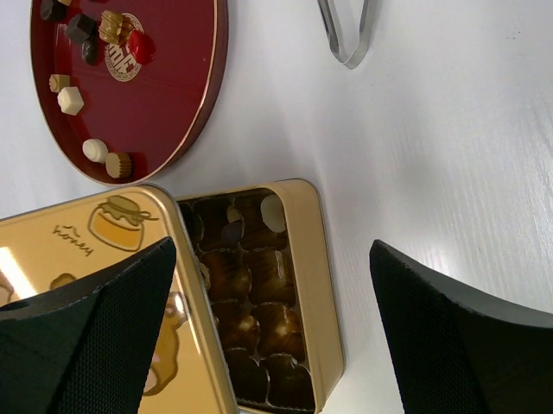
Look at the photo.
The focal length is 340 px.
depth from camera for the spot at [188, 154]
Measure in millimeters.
345 millimeters
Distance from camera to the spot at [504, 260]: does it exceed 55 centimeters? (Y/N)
N
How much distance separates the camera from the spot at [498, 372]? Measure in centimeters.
6.2 centimeters
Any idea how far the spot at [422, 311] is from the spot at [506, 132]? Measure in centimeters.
17.2 centimeters
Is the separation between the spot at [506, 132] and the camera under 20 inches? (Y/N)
Y
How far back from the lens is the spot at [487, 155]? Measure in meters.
0.216 meters
